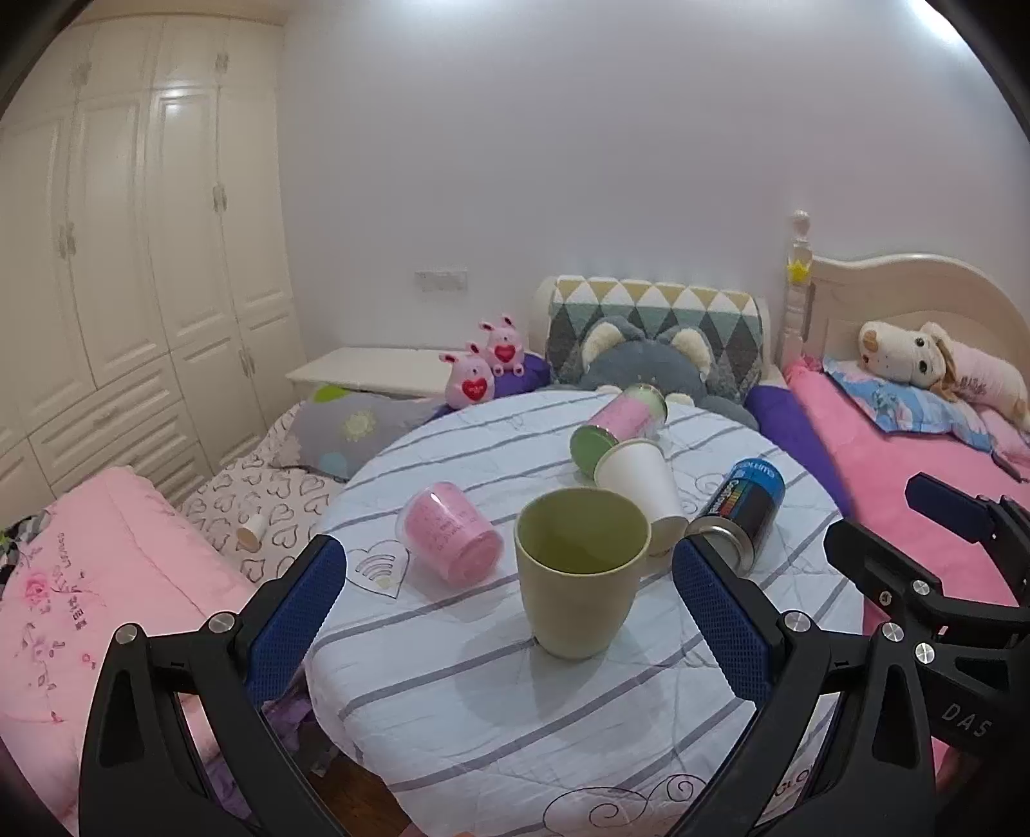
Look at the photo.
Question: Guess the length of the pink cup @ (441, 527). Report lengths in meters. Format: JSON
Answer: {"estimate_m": 0.084}

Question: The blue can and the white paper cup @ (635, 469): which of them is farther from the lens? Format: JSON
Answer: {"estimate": "white paper cup"}

